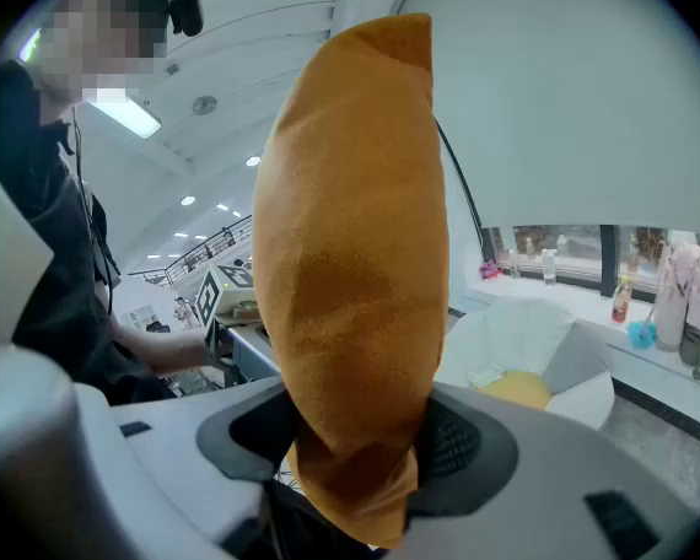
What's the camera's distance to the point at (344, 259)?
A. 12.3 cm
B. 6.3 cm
B.
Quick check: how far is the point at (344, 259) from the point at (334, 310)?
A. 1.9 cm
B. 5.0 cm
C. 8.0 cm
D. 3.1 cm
A.
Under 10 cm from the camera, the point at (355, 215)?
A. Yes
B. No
A.
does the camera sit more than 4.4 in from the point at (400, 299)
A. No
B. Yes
A.
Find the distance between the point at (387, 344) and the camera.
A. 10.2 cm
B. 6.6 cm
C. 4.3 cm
B.
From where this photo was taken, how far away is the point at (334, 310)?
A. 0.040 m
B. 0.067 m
B.
